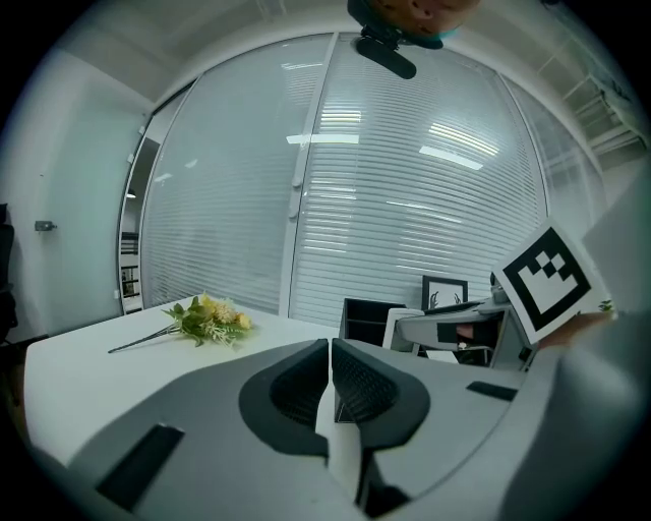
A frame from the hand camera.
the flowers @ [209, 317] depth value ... 26 cm
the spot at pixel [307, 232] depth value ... 47 cm
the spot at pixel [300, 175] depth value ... 43 cm
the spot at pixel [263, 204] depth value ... 47 cm
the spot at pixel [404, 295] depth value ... 44 cm
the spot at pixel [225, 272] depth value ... 51 cm
